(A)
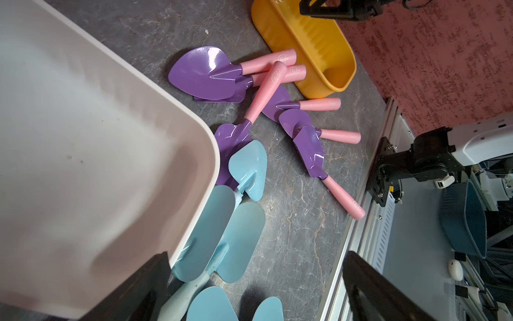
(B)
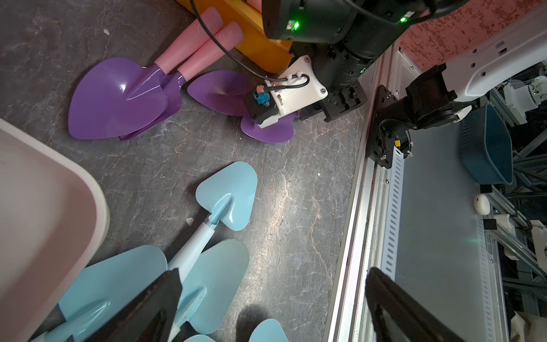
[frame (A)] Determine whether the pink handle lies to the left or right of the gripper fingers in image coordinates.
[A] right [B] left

A

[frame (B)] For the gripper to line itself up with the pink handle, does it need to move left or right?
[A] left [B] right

A

